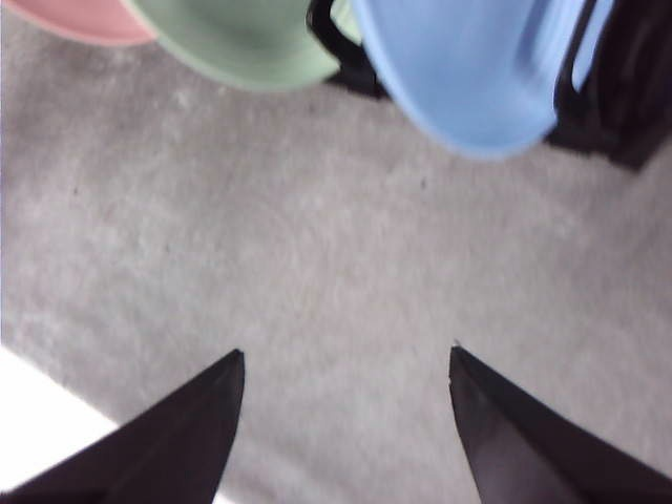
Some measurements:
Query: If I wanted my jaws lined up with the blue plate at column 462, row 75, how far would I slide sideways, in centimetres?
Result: About 5.7 cm right.
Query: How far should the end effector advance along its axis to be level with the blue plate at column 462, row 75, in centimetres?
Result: Around 14.4 cm to go.
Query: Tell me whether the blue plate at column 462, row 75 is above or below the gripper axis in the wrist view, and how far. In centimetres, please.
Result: Should be 6.8 cm up.
